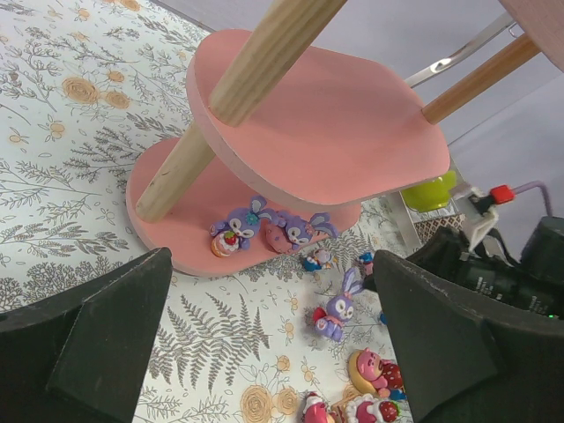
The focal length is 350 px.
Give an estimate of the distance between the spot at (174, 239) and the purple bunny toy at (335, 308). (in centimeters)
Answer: Estimated: 22.2 centimeters.
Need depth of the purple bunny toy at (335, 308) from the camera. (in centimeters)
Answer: About 44.2 centimeters from the camera.
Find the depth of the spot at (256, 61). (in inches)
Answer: Depth: 7.9 inches.
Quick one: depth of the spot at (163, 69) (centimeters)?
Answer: The depth is 50.2 centimeters.
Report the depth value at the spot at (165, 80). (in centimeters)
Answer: 49.5 centimeters.
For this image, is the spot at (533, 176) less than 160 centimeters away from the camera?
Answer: yes
